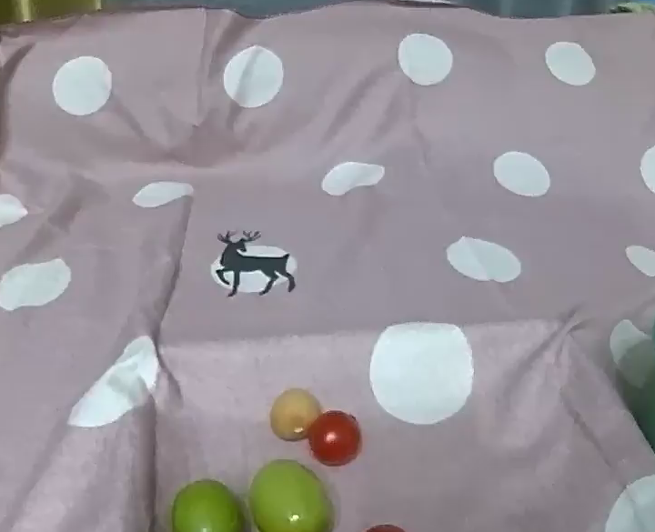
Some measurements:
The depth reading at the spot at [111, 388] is 29 cm.
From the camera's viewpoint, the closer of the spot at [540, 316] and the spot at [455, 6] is the spot at [540, 316].
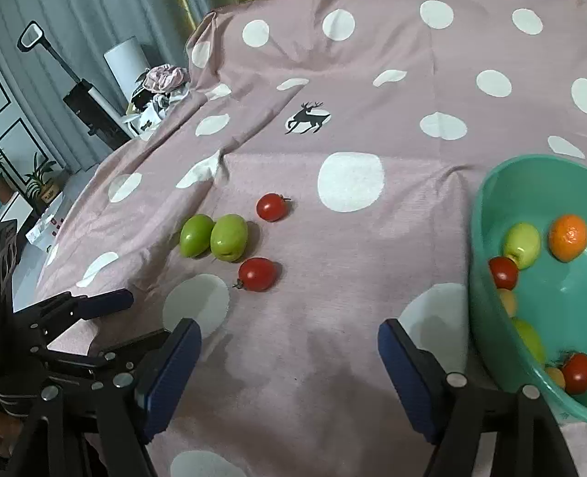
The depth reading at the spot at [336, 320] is 20 cm.
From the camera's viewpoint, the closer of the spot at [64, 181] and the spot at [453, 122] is the spot at [453, 122].
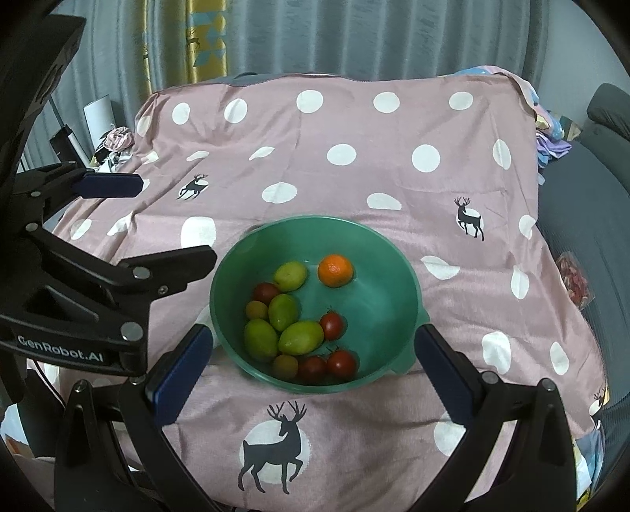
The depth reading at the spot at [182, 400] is 7 cm.
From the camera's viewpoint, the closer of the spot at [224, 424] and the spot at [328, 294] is the spot at [224, 424].
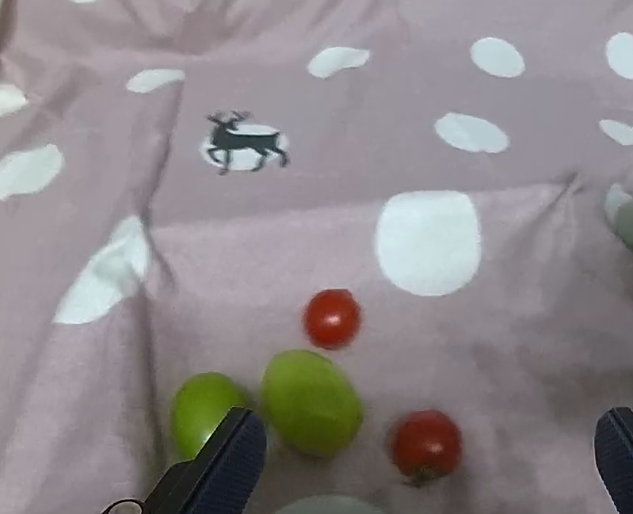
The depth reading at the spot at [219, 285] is 26 cm.
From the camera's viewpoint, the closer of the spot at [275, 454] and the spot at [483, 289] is the spot at [275, 454].
